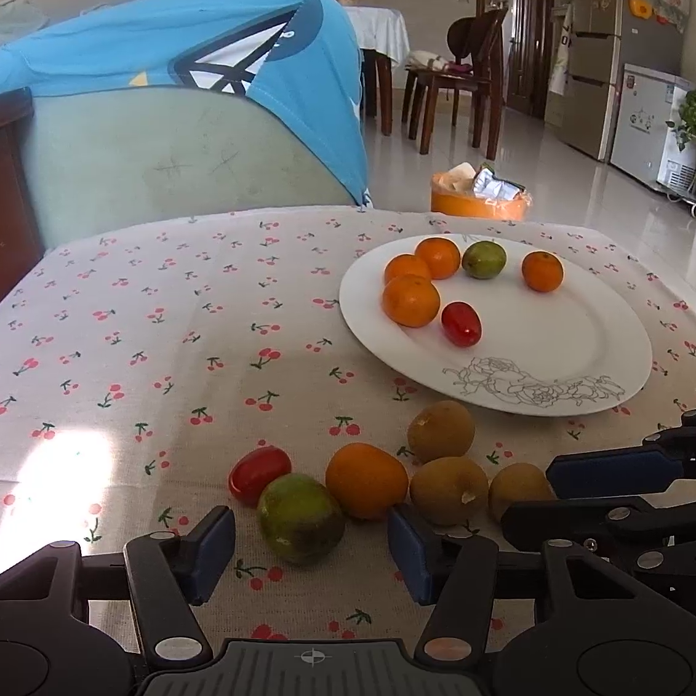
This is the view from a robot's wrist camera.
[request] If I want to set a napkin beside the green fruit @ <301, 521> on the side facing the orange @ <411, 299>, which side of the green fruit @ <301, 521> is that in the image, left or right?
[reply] right
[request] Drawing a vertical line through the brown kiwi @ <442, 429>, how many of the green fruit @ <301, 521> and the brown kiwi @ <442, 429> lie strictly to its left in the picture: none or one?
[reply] one
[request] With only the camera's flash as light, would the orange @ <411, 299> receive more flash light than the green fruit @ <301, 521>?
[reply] no
